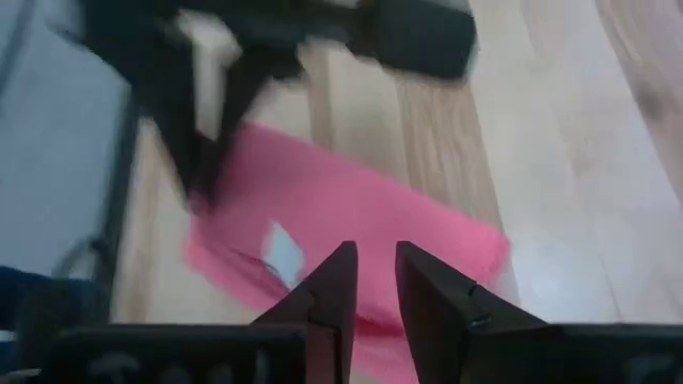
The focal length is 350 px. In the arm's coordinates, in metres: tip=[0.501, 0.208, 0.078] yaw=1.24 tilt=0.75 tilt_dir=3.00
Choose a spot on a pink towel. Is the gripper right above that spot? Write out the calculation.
Pink towel: at (292, 186)
Going straight down, the gripper lands at: (388, 284)
Error right in the image ≈ -0.053 m
Error up in the image ≈ 0.056 m
Image right, in the arm's axes = (cos(yaw), sin(yaw)) = (cos(1.24), sin(1.24)) = (0.325, 0.946)
Image up, in the arm's axes = (-sin(yaw), cos(yaw)) = (-0.946, 0.325)
Move = error right · image right + error up · image up = -0.053 · (0.325, 0.946) + 0.056 · (-0.946, 0.325) = (-0.070, -0.032) m
New position = tip + move = (0.501, 0.208) + (-0.070, -0.032) = (0.431, 0.176) m
Length of the move = √((-0.070)² + (-0.032)²) = 0.077 m
Lined up (within 0.02 m)? 0.077 ≥ 0.02, so no
